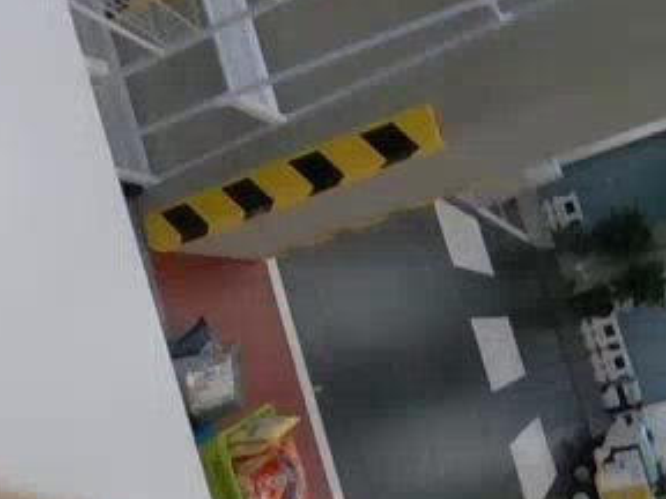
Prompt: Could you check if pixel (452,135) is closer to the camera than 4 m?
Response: Yes.

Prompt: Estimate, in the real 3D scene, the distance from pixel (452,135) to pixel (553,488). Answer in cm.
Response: 625.7

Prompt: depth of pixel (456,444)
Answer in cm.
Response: 505.1

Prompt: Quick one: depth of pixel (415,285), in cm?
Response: 533.3

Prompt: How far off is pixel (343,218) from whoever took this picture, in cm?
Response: 278.1

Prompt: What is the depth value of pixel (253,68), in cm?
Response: 211.6

